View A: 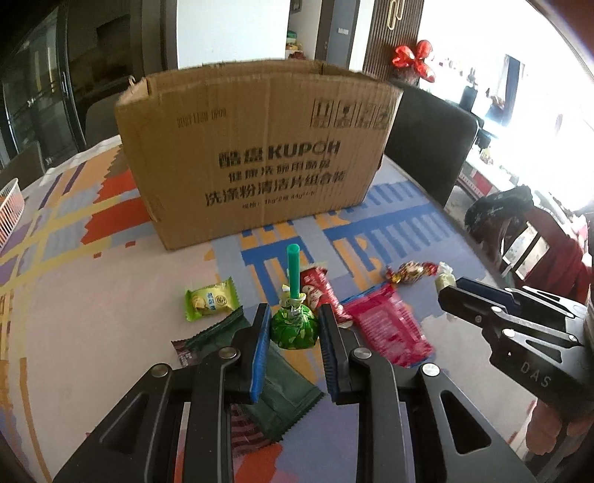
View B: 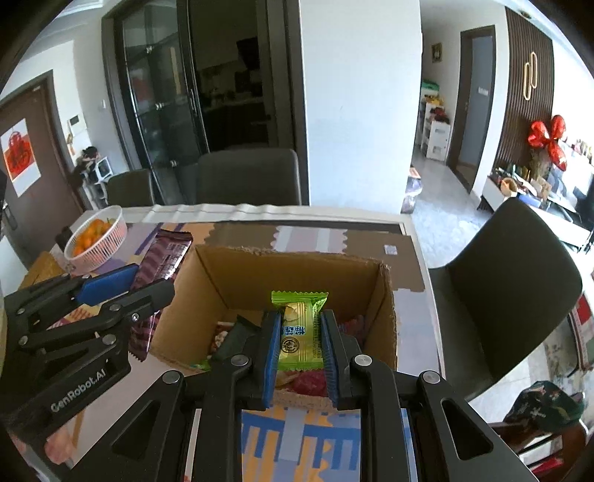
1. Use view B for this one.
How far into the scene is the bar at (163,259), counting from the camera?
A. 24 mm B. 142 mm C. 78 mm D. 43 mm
B.
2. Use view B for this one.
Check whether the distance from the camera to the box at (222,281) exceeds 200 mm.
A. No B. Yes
B.
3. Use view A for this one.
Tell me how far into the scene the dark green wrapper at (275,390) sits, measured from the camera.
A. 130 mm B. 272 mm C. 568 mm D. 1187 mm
A.
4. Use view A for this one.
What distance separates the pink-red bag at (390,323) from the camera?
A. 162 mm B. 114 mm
A.
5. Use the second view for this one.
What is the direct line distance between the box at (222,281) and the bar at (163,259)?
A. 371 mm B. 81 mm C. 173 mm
C.
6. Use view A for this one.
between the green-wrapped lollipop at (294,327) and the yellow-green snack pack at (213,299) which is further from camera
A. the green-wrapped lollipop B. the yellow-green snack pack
B.
